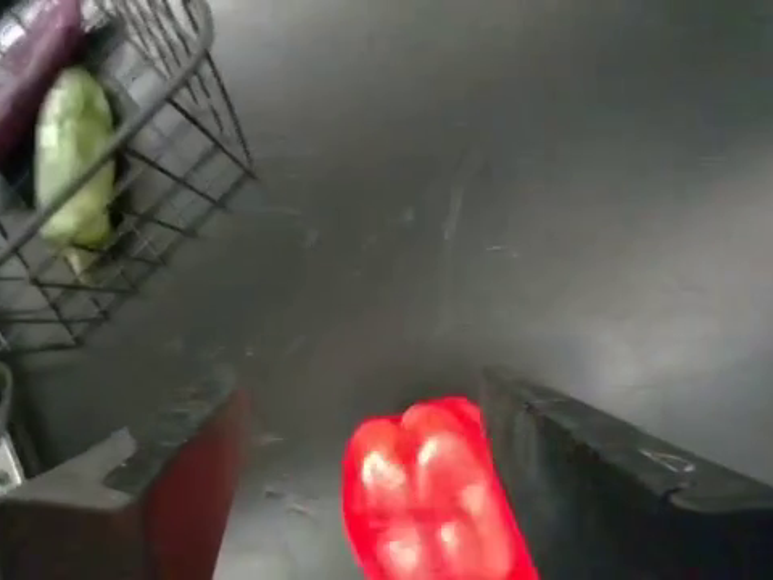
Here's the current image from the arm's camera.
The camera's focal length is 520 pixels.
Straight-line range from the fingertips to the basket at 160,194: 251mm.
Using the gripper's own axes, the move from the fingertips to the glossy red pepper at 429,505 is 33mm to the right, 88mm down and 63mm forward.
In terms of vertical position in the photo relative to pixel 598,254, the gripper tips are further down.
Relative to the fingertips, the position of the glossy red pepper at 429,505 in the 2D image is lower.
